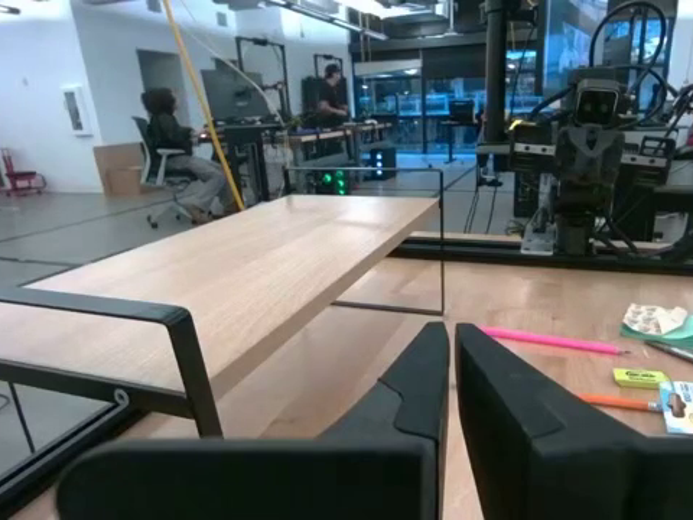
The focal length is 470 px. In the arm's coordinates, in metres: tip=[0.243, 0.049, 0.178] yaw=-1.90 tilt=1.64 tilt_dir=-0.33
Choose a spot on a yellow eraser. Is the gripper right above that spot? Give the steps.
Yellow eraser: at (634, 377)
Where the gripper would land: (453, 507)
Error right in the image ≈ 0.189 m
Error up in the image ≈ 0.281 m
Image right, in the arm's axes = (cos(yaw), sin(yaw)) = (cos(-1.90), sin(-1.90)) = (-0.323, -0.946)
Image up, in the arm's axes = (-sin(yaw), cos(yaw)) = (0.946, -0.323)
Move = error right × image right + error up × image up = 0.189 × (-0.323, -0.946) + 0.281 × (0.946, -0.323) = (0.205, -0.270) m
New position = tip + move = (0.243, 0.049) + (0.205, -0.270) = (0.448, -0.221) m
Length of the move = √(0.205² + (-0.270)²) = 0.339 m
Lined up (within 0.02 m)? 0.339 ≥ 0.02, so no
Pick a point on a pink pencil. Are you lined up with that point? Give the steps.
Pink pencil: at (586, 347)
Where the gripper would land: (453, 507)
Error right in the image ≈ 0.168 m
Error up in the image ≈ 0.346 m
Image right, in the arm's axes = (cos(yaw), sin(yaw)) = (cos(-1.90), sin(-1.90)) = (-0.323, -0.946)
Image up, in the arm's axes = (-sin(yaw), cos(yaw)) = (0.946, -0.323)
Move = error right × image right + error up × image up = 0.168 × (-0.323, -0.946) + 0.346 × (0.946, -0.323) = (0.273, -0.271) m
New position = tip + move = (0.243, 0.049) + (0.273, -0.271) = (0.516, -0.222) m
Length of the move = √(0.273² + (-0.271)²) = 0.385 m
Lined up (within 0.02 m)? 0.385 ≥ 0.02, so no
